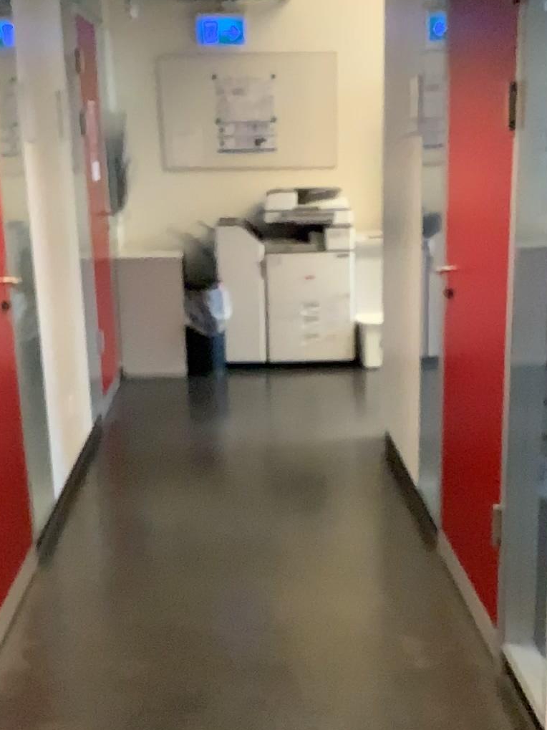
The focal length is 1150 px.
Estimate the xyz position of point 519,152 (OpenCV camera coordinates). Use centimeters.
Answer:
(65, -56, 311)

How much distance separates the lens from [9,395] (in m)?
3.81

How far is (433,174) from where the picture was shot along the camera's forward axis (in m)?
4.65

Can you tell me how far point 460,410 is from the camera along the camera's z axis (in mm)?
3577

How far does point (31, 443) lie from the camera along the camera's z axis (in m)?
4.14

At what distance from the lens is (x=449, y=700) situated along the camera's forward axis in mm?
3111

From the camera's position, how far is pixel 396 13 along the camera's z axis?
485cm

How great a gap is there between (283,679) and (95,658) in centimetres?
59

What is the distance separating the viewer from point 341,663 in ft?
11.0

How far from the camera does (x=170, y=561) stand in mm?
4193

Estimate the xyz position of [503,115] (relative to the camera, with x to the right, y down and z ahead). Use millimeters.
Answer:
(615, -664, 3137)

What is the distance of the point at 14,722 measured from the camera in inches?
120

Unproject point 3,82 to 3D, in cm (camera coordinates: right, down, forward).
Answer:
(-92, -95, 405)
